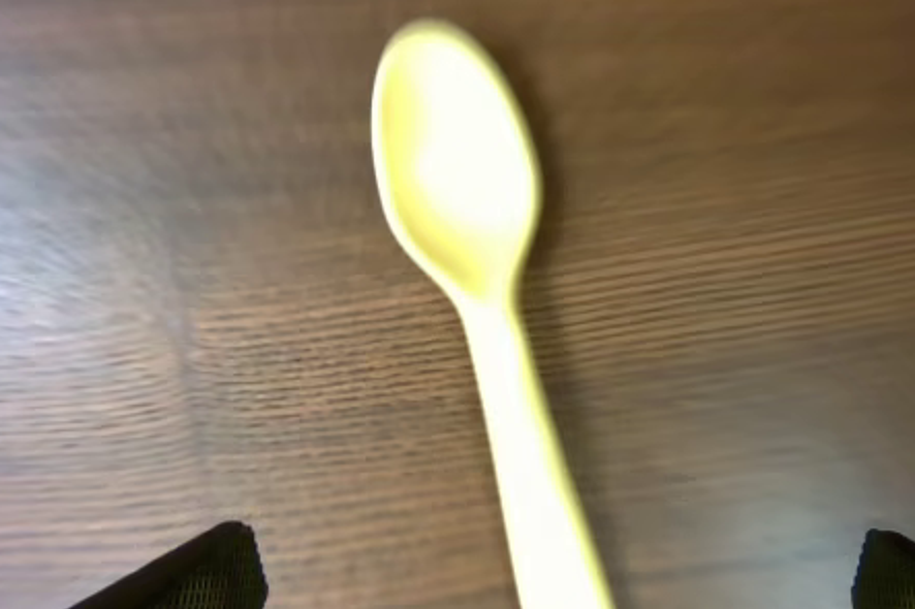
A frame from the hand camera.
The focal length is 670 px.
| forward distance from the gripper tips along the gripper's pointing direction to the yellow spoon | 70 mm |
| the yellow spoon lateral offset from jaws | 23 mm to the left |
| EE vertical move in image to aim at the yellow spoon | up |
